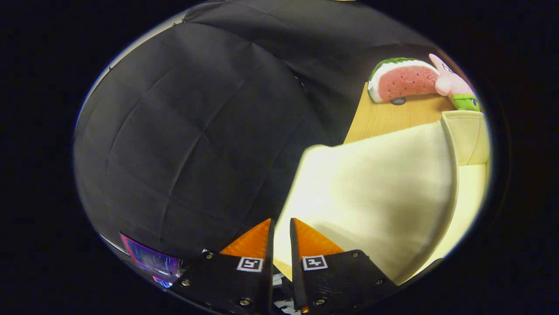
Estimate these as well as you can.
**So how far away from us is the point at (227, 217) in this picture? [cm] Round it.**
59cm.

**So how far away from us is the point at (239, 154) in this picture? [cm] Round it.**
60cm.

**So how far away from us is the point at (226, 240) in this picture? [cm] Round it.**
59cm.

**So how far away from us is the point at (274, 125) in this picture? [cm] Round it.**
67cm.

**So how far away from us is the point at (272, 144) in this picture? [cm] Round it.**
68cm.

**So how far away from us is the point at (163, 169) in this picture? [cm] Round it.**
42cm.

